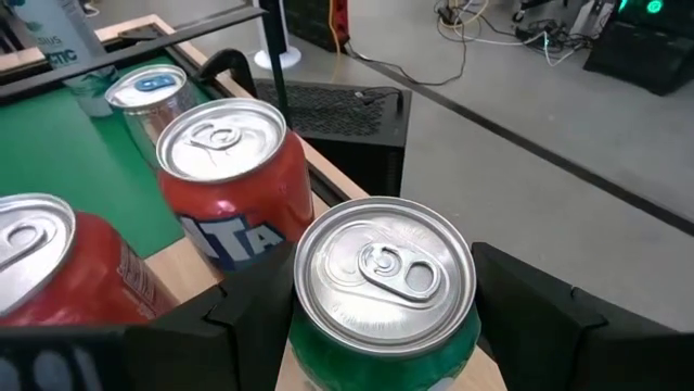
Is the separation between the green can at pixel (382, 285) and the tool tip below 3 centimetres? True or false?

True.

